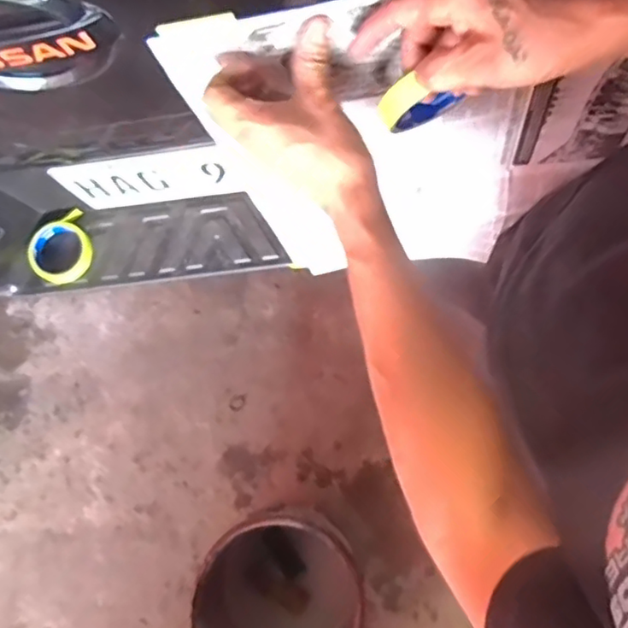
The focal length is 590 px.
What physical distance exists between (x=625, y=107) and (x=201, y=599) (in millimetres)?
1021

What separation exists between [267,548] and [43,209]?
781 millimetres

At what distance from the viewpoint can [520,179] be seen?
2.215 feet

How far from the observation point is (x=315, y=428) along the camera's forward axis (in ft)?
4.530

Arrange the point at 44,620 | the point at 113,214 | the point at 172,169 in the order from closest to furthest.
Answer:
the point at 172,169, the point at 113,214, the point at 44,620

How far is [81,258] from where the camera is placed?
91.1 cm

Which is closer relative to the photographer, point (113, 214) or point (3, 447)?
point (113, 214)

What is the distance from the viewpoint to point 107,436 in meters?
1.408

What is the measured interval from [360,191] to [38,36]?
0.772 ft

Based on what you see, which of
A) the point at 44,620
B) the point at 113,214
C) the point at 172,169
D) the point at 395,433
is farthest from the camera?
the point at 44,620

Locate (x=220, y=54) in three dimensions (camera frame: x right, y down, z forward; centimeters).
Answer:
(-7.0, -19.4, 43.8)

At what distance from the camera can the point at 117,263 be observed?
35.94 inches

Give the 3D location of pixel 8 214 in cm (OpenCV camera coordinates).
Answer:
(-44.2, -14.4, 85.9)

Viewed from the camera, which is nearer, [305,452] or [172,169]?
[172,169]

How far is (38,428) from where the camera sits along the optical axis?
143.0 centimetres

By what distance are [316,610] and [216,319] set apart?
66.1cm

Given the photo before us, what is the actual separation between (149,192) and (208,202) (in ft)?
0.284

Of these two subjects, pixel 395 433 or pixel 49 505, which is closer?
pixel 395 433

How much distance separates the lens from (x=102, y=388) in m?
1.428

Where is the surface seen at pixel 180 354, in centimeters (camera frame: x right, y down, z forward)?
(-31.6, 9.5, 141.6)

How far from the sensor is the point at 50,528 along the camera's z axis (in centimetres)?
137.4

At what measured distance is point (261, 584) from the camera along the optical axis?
120.2 cm

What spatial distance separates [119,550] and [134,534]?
5.1 centimetres
